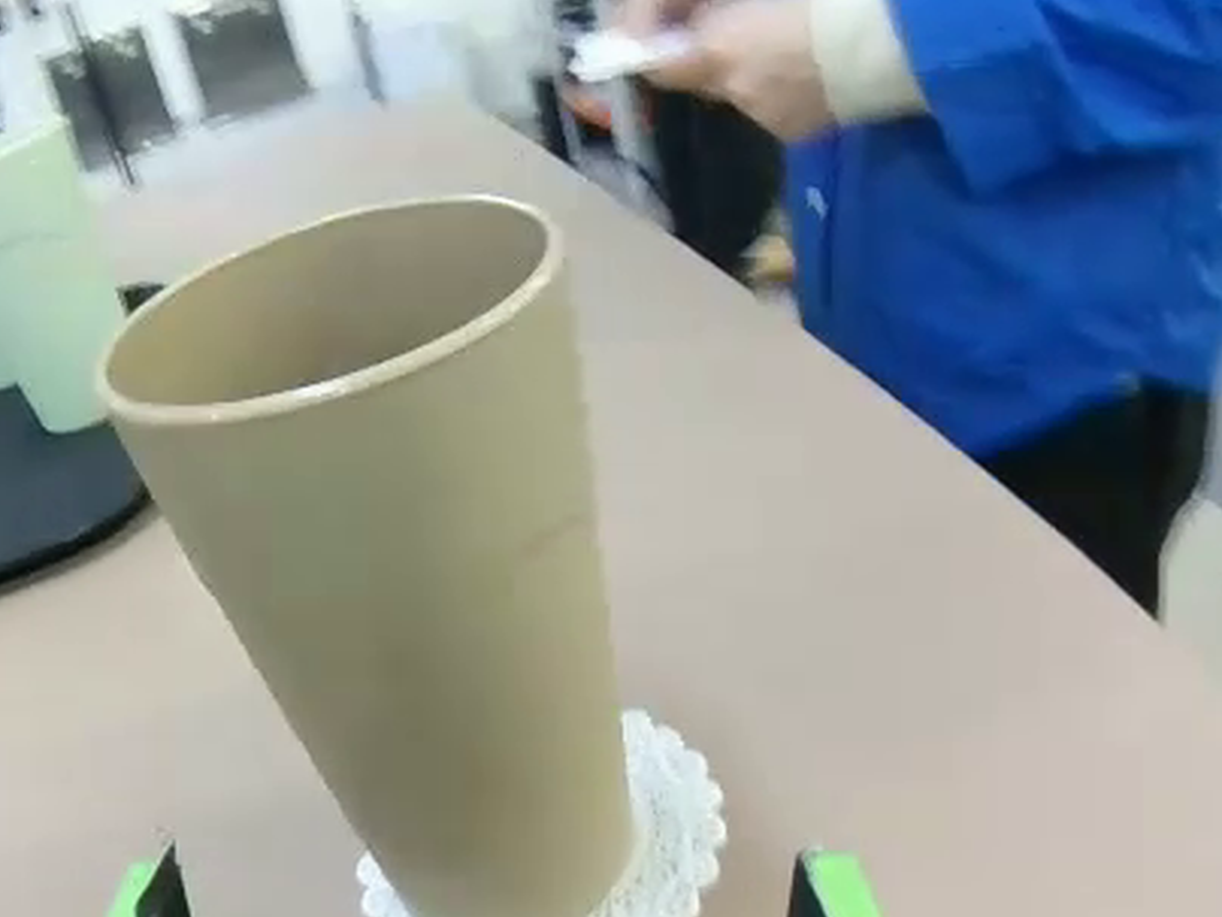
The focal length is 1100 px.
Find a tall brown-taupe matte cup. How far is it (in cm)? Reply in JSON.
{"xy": [391, 609], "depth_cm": 18.0}
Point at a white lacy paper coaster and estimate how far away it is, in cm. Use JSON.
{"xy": [663, 867], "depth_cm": 26.4}
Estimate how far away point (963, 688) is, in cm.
28.3
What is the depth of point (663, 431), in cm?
42.3
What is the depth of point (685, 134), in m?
2.349
